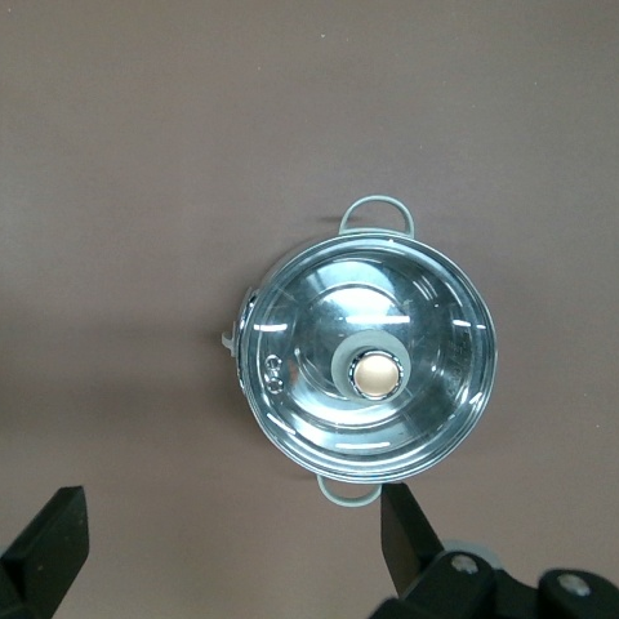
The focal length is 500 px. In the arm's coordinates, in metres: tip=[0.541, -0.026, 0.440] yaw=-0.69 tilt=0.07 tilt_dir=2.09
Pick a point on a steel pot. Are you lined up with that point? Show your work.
Steel pot: at (363, 342)
Going straight down, the gripper lands at: (274, 339)
Offset right in the picture: about 0.079 m
Offset up in the picture: about 0.007 m
Picture right, in the arm's axes = (cos(yaw), sin(yaw)) = (cos(-0.69), sin(-0.69)) = (0.771, -0.637)
Picture up, in the arm's axes = (-sin(yaw), cos(yaw)) = (0.637, 0.771)
Move = offset right * picture right + offset up * picture up = 0.079 * (0.771, -0.637) + 0.007 * (0.637, 0.771) = (0.065, -0.045) m
New position = tip + move = (0.541, -0.026) + (0.065, -0.045) = (0.606, -0.071) m
Length of the move = sqrt(0.065^2 + (-0.045)^2) = 0.079 m
Lined up (within 0.02 m)? 0.079 >= 0.02, so no
